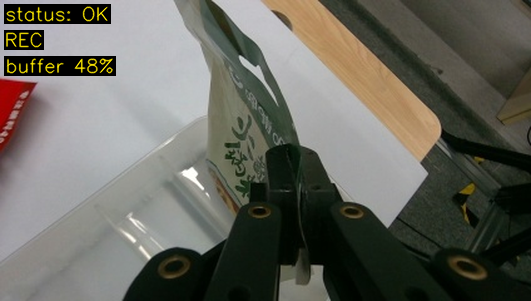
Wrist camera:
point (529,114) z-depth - 109.0 cm
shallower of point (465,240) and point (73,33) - point (73,33)
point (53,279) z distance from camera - 20.1 cm
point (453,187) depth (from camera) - 105.9 cm
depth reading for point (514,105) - 116.3 cm
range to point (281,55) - 30.8 cm
